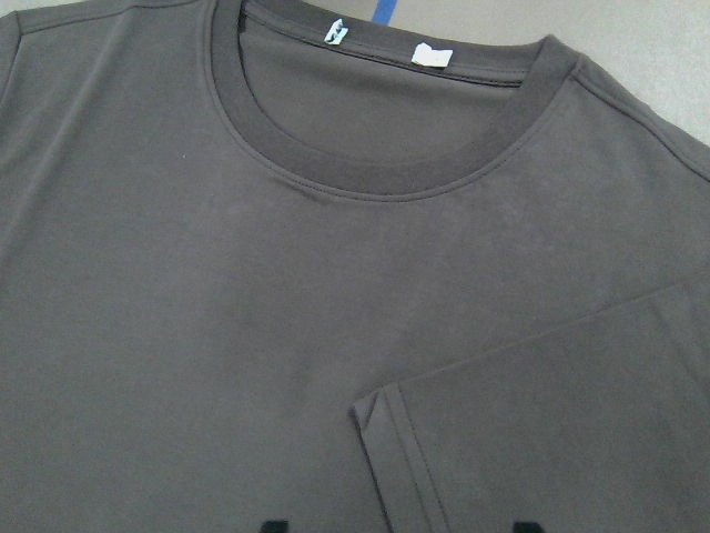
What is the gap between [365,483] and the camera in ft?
0.720

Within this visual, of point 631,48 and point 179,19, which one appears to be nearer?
point 631,48

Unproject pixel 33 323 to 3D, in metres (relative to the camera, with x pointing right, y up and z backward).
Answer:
(-0.162, -0.030, -0.257)

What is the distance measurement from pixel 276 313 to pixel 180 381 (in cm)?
5.5

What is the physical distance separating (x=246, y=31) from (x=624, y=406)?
27.1cm

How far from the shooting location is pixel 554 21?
0.270 meters

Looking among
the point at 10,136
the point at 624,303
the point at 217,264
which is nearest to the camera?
the point at 624,303

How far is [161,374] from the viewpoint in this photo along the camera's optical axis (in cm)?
24.3

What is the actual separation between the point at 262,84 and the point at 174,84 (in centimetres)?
5.1

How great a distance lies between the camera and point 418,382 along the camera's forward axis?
227 mm

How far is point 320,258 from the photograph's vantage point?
9.85 inches

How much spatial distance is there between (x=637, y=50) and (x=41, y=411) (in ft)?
1.129

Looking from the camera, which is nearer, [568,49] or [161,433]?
[161,433]

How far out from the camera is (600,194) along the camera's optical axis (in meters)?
0.242

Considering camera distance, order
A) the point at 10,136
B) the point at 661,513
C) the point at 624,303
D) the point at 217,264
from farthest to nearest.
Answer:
the point at 10,136
the point at 217,264
the point at 624,303
the point at 661,513

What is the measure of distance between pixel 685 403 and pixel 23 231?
1.077ft

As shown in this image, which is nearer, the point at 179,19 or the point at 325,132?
the point at 325,132

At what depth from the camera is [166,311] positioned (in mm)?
251

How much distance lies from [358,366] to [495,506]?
0.080 meters

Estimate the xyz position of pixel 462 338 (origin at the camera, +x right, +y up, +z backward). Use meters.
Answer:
(0.048, -0.033, -0.232)

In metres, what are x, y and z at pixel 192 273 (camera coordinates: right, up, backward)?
(-0.082, -0.004, -0.255)

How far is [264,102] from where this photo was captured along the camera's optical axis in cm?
27.9

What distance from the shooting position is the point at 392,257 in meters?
0.246
